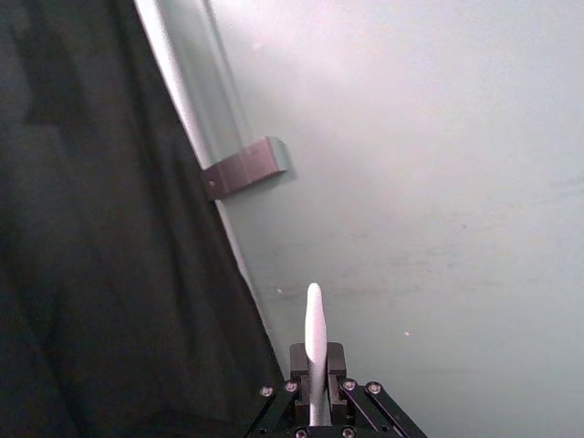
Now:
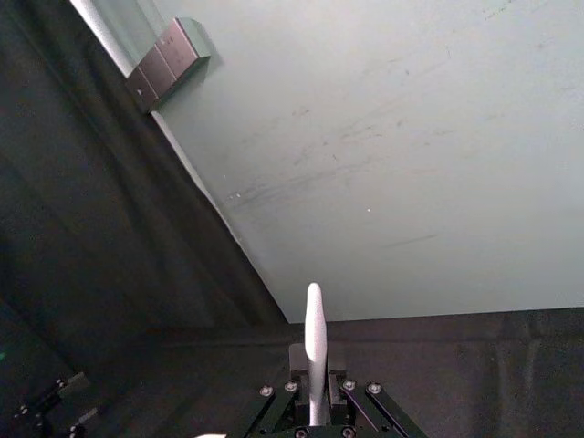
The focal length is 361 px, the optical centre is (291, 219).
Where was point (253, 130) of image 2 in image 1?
[309, 238]
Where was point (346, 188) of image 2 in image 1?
[388, 309]
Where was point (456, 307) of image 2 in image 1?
out of view
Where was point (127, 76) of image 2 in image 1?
[204, 168]
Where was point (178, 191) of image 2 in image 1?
[223, 275]
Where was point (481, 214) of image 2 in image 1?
[517, 363]
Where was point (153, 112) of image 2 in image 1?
[217, 201]
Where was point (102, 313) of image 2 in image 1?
[126, 384]
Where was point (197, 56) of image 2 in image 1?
[276, 169]
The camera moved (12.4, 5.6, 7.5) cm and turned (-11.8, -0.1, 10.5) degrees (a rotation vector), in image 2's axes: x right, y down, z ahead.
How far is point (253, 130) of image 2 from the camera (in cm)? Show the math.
Same point in image 1: (309, 238)
Lens distortion: small
Corrected for the turn = (309, 238) rotated by (11.8, 0.1, -10.5) degrees = (306, 160)
Parallax in x = 306 - 253 = 53 px
Pixels from centre = 306 - 291 = 15 px
Depth = (focal length * move right - pixels from centre * move ahead) / parallax = (361 * 12.4 - 15 * 7.5) / 53 = (4476.4 - 112.5) / 53 = 4363.9 / 53 = 82.3 cm
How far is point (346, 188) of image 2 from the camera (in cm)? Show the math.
Same point in image 1: (388, 309)
Lens distortion: small
Corrected for the turn = (388, 309) rotated by (11.8, 0.1, -10.5) degrees = (394, 215)
Parallax in x = 394 - 346 = 48 px
Pixels from centre = 394 - 291 = 103 px
Depth = (focal length * move right - pixels from centre * move ahead) / parallax = (361 * 12.4 - 103 * 7.5) / 48 = (4476.4 - 772.5) / 48 = 3703.9 / 48 = 77.2 cm
